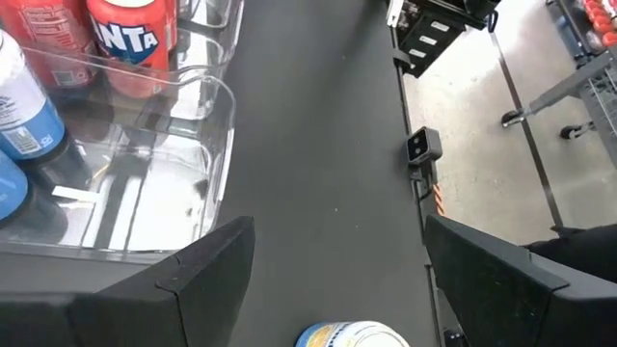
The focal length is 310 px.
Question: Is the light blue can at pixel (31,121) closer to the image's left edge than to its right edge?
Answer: yes

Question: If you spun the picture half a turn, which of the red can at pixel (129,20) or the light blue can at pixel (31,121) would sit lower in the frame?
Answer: the red can

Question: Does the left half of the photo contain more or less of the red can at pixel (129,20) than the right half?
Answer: more

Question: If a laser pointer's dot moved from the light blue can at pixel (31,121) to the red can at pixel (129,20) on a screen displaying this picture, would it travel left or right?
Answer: right

